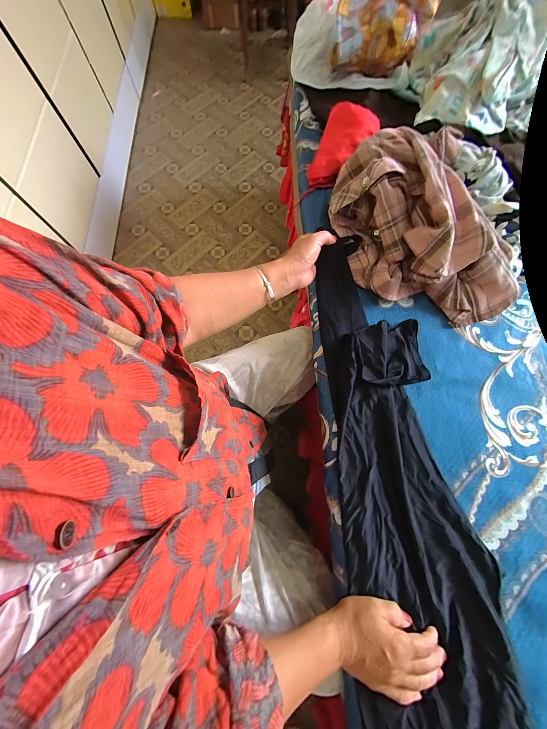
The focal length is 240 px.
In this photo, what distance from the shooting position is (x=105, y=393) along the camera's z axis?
0.170 metres

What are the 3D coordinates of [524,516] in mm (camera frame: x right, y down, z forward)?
(374, 227, 361)

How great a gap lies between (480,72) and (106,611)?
2.897 feet

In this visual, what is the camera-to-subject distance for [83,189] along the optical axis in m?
1.124

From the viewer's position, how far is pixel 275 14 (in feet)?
4.161

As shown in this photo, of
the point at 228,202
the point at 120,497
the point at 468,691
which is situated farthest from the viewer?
the point at 228,202

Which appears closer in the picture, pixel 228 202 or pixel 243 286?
pixel 243 286

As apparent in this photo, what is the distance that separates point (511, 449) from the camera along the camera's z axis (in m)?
0.388

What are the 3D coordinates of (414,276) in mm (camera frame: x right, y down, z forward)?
(248, -155, 426)

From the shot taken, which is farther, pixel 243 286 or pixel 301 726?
pixel 301 726

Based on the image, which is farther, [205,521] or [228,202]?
[228,202]

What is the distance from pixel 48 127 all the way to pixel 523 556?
1669 millimetres

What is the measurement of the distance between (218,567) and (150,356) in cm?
20.8

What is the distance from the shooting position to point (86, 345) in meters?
0.166

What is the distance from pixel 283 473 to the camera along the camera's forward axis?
803 mm

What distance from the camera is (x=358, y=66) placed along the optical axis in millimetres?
535

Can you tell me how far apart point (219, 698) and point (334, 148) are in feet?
2.687

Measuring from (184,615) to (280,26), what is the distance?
90.41 inches

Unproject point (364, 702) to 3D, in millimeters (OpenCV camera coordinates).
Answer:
(117, 435, 311)

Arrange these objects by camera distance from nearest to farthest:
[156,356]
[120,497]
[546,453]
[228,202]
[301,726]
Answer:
1. [120,497]
2. [156,356]
3. [546,453]
4. [301,726]
5. [228,202]

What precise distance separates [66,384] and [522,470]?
58.8 centimetres

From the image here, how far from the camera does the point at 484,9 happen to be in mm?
455

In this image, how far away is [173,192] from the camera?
3.835ft
